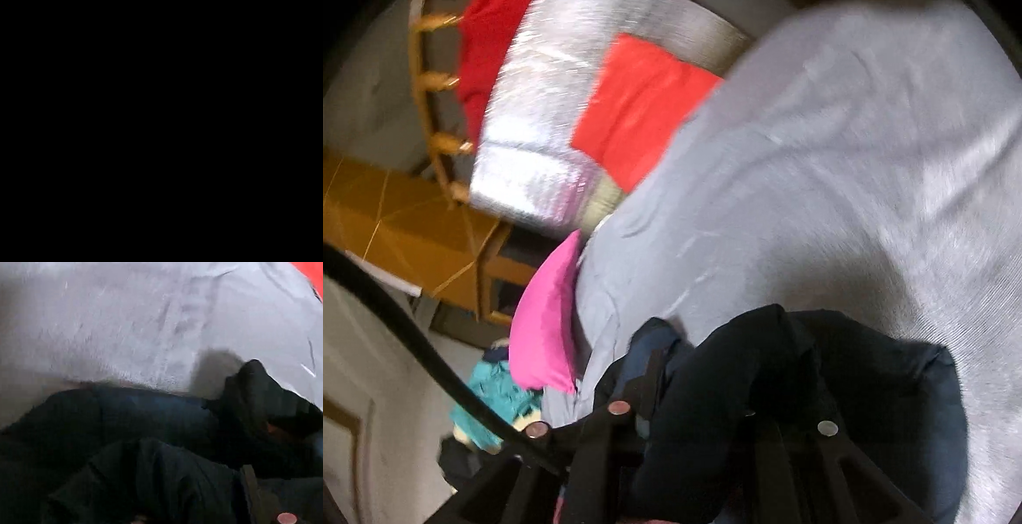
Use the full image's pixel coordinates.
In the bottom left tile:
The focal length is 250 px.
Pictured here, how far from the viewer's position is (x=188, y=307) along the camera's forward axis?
0.920ft

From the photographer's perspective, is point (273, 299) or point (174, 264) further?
point (273, 299)

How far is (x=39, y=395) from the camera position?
171 millimetres

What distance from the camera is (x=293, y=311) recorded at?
425 millimetres

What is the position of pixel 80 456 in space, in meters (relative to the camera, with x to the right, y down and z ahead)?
(-0.053, 0.039, 0.150)

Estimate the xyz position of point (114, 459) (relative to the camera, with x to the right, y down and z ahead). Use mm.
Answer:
(-23, 31, 116)

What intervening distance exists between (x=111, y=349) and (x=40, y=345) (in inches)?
2.47

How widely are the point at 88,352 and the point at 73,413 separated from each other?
0.062 meters

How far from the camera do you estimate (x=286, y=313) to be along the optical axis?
402 mm

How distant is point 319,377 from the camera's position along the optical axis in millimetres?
394

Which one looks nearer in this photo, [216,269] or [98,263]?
[98,263]

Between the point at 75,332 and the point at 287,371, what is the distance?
0.298m

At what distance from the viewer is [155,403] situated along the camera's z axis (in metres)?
0.201

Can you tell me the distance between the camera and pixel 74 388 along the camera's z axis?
0.186 m

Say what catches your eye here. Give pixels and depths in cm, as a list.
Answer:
- dark navy padded jacket [169,455]: 11.2 cm

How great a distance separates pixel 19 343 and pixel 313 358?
45.6cm

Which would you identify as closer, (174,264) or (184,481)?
(184,481)

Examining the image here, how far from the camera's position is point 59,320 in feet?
0.637
